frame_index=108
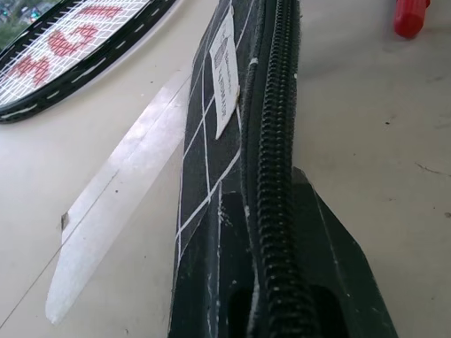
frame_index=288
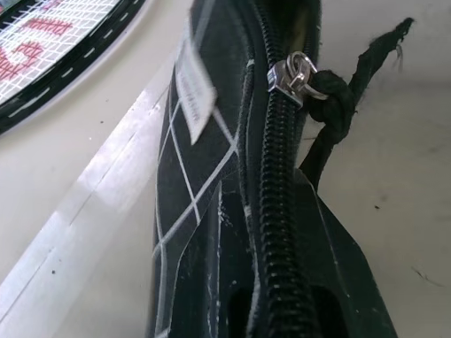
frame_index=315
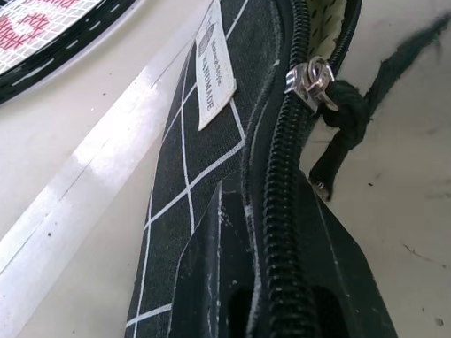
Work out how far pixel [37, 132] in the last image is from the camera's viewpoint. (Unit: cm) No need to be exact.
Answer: I'd say 27 cm.
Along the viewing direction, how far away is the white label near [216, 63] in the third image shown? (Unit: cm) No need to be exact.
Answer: The camera is 15 cm from the white label near [216, 63] in the third image shown.
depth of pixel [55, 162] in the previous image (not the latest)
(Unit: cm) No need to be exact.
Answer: I'd say 26 cm.
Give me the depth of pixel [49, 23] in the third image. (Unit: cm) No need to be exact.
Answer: Close to 35 cm.
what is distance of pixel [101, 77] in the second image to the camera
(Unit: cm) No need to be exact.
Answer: I'd say 31 cm.
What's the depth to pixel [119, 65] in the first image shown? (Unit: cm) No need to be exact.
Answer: Approximately 36 cm.
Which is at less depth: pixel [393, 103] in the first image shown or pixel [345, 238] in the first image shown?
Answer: Pretty sure it's pixel [345, 238] in the first image shown.
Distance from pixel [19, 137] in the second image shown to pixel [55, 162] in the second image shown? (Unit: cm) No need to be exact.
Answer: They're about 7 cm apart.
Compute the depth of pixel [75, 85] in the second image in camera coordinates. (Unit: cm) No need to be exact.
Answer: 32 cm.
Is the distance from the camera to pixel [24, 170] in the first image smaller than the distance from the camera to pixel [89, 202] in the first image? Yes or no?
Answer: No
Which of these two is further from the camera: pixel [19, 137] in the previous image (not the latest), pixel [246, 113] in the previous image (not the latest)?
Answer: pixel [19, 137] in the previous image (not the latest)
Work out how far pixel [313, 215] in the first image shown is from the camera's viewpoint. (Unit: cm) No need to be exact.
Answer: I'd say 7 cm.
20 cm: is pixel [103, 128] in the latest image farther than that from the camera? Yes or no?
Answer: Yes
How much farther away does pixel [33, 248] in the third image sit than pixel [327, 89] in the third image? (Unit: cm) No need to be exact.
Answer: 12 cm behind.
